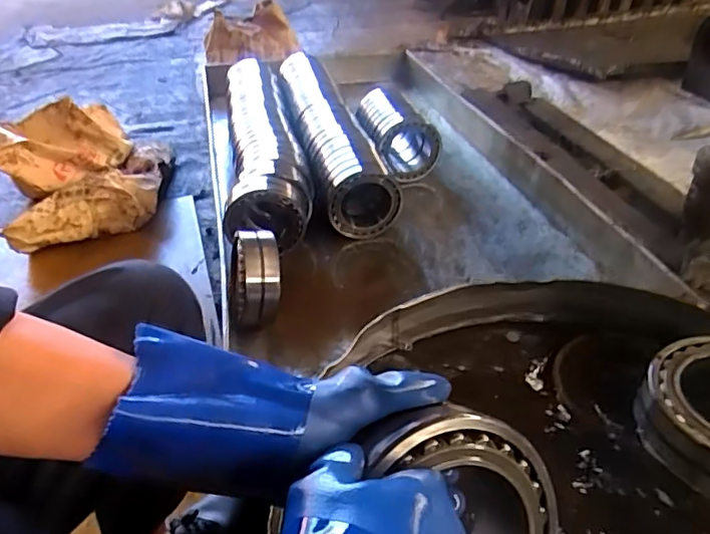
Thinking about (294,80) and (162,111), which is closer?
(294,80)

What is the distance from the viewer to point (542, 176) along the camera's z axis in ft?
3.90

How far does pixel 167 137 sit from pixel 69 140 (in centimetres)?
45.6

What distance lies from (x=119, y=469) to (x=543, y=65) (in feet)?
6.97

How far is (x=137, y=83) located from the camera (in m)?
2.45

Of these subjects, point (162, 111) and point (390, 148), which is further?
point (162, 111)

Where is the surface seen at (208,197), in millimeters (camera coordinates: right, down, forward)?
(-411, -195, 1569)

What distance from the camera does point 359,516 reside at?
0.26 metres

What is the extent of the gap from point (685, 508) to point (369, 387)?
356 millimetres

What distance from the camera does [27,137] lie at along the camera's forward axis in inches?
57.13

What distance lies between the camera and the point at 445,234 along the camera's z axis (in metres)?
1.21

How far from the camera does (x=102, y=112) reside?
70.67 inches

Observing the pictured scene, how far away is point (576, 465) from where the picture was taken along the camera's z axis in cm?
55.5

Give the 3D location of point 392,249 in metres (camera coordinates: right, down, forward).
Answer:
(0.079, -0.037, 1.172)

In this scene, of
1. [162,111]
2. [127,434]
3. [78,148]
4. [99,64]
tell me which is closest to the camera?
[127,434]

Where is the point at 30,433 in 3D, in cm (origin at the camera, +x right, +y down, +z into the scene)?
(-18.9, 9.7, 32.7)

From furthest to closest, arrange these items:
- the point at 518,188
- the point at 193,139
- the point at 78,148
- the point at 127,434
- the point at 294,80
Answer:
the point at 193,139 > the point at 294,80 > the point at 78,148 > the point at 518,188 > the point at 127,434

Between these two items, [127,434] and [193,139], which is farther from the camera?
[193,139]

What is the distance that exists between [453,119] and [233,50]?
3.291ft

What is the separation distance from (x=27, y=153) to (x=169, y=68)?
1.23 m

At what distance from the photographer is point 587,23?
2.56 metres

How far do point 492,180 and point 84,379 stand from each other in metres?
1.14

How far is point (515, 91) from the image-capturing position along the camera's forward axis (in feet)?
5.74
